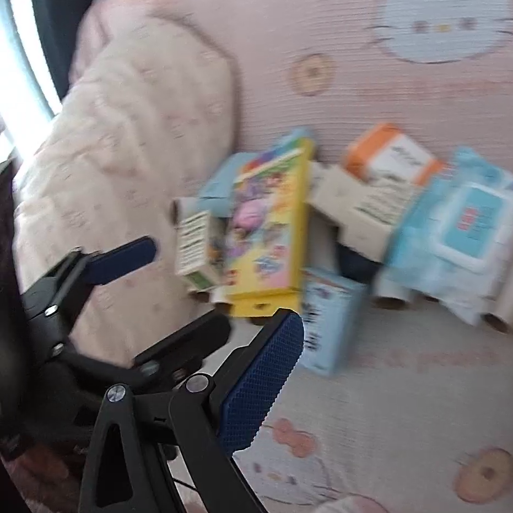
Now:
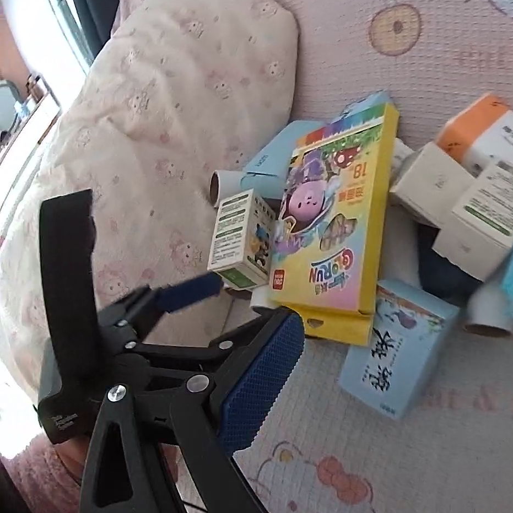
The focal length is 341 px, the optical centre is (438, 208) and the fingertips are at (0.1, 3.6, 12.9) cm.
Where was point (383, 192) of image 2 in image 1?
[304, 203]
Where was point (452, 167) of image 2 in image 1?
[350, 181]
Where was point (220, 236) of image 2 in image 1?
[184, 247]
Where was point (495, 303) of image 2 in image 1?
[391, 279]
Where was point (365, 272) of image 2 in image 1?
[292, 260]
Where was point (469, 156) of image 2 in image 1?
[365, 171]
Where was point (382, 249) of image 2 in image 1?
[307, 244]
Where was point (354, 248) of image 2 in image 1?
[284, 244]
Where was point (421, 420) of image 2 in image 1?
[347, 376]
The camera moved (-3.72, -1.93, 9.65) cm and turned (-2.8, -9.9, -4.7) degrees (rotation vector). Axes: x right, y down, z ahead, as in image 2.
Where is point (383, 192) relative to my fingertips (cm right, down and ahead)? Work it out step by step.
In image 1: (304, 203)
Lens distortion: too large to triangulate
Depth by eye ≈ 25.8 cm
Right of the camera = (x − centre x) × depth / focal length = (383 − 438) × 25.8 / 341 = -4.2 cm
Down from the camera = (y − centre y) × depth / focal length = (192 − 208) × 25.8 / 341 = -1.2 cm
From the fingertips = (right, down, depth) − fingertips = (-4.2, -1.2, 25.8) − (0.1, 3.6, 12.9) = (-4.3, -4.8, 12.9) cm
Is that point where the fingertips would close? no
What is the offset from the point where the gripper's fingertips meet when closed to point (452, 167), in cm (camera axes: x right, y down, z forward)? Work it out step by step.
In image 1: (350, 181)
Lens distortion: small
Without the rotation = (350, 181) rotated by (2.8, 9.9, 4.7) degrees = (413, 161)
Disparity in x = 413 − 452 = -39 px
Pixels from centre = 413 − 438 = -25 px
Depth = (focal length × move right − pixels from centre × move ahead) / disparity = (341 × (-3.72) − (-25) × 9.65) / (-39) = (-1268.52 − (-241.25)) / (-39) = -1027.27 / (-39) = 26.3 cm
Right of the camera = (x − centre x) × depth / focal length = (452 − 438) × 26.3 / 341 = 1.1 cm
Down from the camera = (y − centre y) × depth / focal length = (167 − 208) × 26.3 / 341 = -3.2 cm
From the fingertips = (right, down, depth) − fingertips = (1.1, -3.2, 26.3) − (0.1, 3.6, 12.9) = (1.0, -6.8, 13.4) cm
Is that point where the fingertips would close? no
